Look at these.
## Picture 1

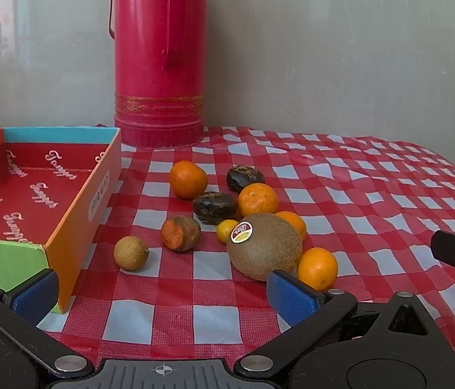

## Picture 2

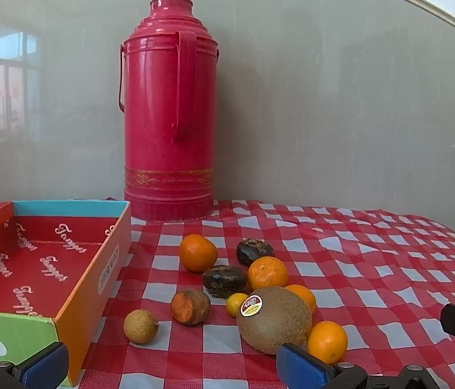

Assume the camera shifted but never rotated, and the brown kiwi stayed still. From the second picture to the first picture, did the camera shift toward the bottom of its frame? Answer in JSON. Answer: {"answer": "yes"}
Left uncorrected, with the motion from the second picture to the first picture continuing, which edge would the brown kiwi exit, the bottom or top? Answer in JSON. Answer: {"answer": "top"}
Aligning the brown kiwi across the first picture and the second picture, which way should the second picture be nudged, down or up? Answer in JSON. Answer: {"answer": "up"}
